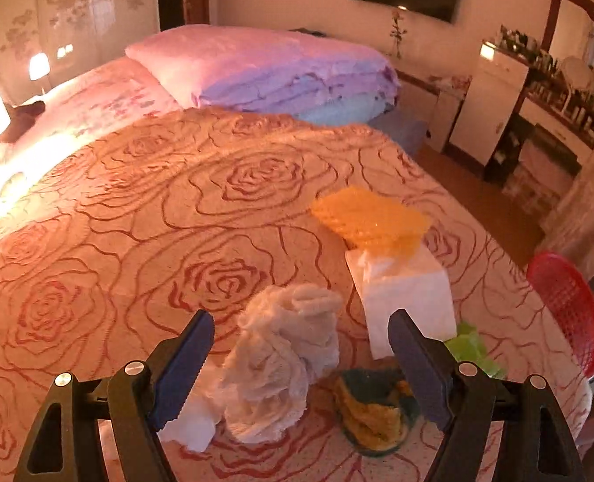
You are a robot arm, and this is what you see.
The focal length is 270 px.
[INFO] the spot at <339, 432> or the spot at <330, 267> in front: spot at <339, 432>
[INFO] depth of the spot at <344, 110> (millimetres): 823
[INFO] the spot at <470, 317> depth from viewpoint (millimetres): 166
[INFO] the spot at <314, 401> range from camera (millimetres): 129
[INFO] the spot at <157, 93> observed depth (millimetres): 742
